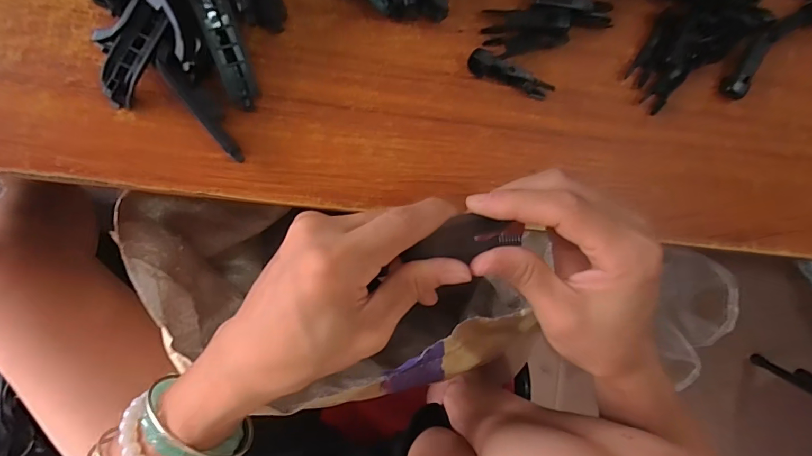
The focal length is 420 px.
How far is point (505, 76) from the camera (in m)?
0.262
